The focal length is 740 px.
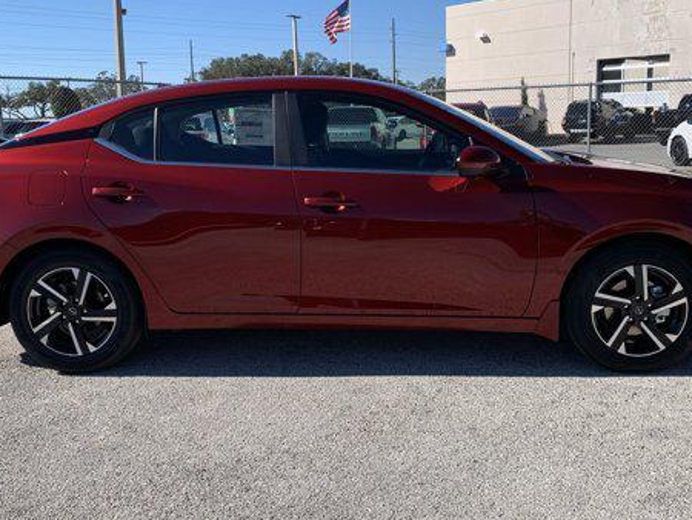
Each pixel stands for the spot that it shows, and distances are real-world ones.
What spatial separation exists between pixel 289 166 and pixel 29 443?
1.86 meters

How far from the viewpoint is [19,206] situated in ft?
13.3

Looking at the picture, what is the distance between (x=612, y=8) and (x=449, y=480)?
1385 inches

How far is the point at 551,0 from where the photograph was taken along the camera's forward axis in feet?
116

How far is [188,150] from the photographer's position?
4.11m

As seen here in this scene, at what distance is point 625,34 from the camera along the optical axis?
3343 cm

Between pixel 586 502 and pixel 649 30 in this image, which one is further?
pixel 649 30

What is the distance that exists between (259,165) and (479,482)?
203 centimetres

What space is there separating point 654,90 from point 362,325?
104ft

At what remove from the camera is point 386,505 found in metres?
2.86

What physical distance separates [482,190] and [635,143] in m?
20.1

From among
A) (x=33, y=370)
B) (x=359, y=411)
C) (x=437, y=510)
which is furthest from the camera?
(x=33, y=370)

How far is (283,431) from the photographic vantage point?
3488 millimetres

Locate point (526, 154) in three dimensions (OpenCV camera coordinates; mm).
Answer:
(996, -581, 4025)

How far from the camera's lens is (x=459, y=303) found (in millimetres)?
3986

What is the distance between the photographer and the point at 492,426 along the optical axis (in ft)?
11.4

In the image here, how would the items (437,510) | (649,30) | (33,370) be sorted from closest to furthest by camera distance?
(437,510) → (33,370) → (649,30)

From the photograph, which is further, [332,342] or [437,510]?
[332,342]

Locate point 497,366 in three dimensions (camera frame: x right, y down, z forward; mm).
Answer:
(859, 603, 4213)

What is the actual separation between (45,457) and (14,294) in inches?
48.1

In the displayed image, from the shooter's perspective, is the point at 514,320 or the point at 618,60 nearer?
the point at 514,320

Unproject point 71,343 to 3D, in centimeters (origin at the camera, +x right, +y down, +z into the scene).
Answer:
(-155, 47, 420)

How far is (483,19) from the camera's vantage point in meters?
38.3
